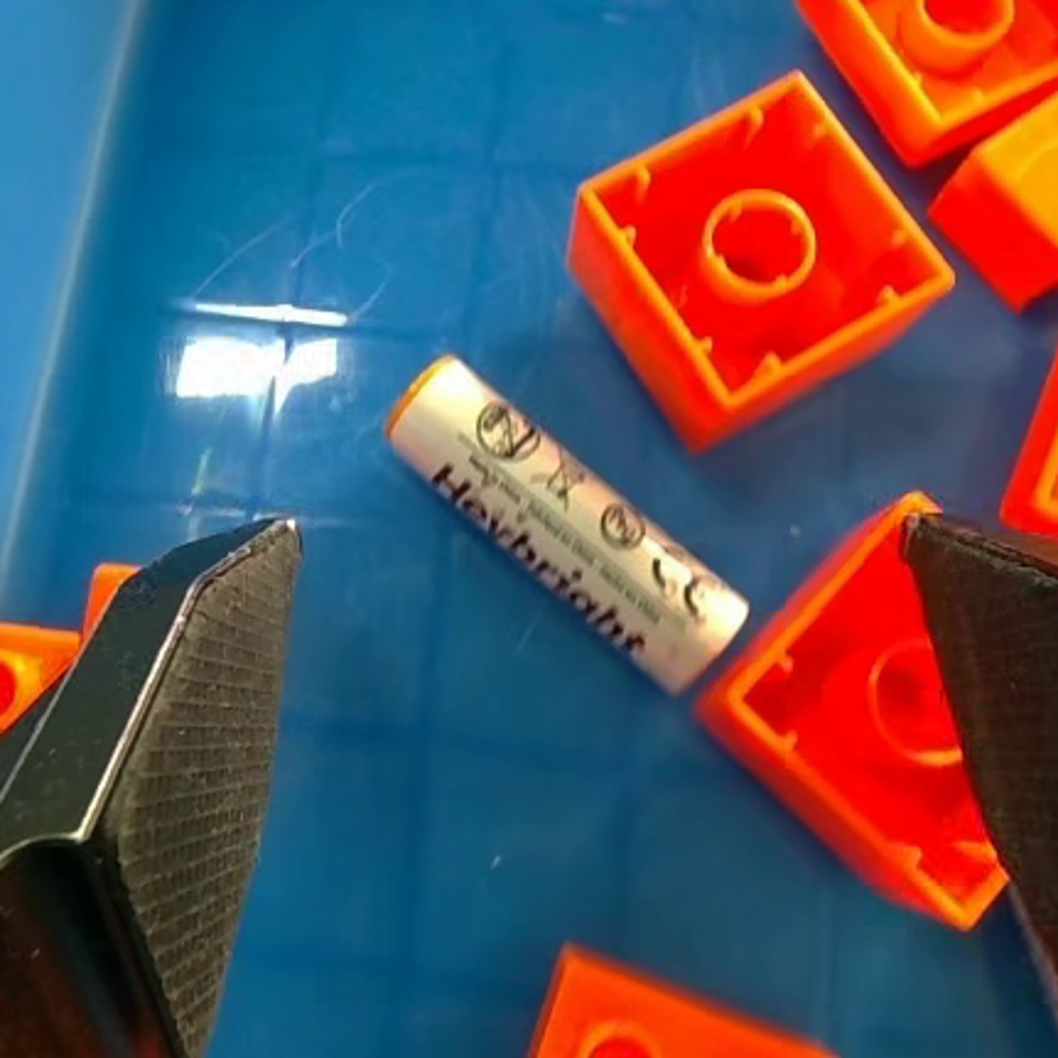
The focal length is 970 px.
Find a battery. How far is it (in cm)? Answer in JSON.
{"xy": [649, 597], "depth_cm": 12.2}
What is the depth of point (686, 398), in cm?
12.7
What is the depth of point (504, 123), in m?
0.152
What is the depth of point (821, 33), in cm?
14.5
